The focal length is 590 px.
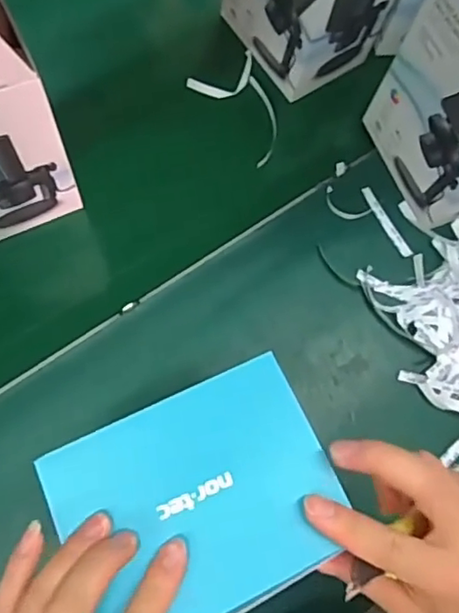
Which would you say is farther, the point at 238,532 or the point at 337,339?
the point at 337,339

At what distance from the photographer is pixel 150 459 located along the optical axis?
1.132ft

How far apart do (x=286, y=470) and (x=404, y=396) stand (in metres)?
0.30

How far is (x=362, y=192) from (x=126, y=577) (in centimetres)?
46.7

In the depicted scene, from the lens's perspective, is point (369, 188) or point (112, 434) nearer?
point (112, 434)

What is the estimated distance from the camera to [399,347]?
24.17 inches

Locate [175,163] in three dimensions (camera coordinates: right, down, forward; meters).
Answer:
(-0.100, -0.266, 1.076)

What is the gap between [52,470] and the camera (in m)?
0.34

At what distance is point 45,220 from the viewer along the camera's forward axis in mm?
597

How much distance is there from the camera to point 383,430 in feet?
1.96

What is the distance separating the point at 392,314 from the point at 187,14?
2.183 feet

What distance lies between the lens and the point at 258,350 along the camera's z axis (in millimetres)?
616

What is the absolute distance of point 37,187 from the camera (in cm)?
54.4

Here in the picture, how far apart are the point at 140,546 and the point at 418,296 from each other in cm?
40.0

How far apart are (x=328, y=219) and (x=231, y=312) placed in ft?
0.48

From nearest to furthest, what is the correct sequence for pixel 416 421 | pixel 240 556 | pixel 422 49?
pixel 240 556, pixel 422 49, pixel 416 421

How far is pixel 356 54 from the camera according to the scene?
2.181 feet

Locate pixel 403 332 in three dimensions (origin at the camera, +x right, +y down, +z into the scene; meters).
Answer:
(0.176, 0.025, 0.607)

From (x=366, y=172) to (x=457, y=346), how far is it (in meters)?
0.21

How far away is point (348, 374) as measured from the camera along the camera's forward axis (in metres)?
0.60

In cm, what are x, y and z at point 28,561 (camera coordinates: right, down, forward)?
(-10.0, 12.6, 31.1)

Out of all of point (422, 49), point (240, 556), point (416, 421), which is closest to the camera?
point (240, 556)

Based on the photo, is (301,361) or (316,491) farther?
(301,361)
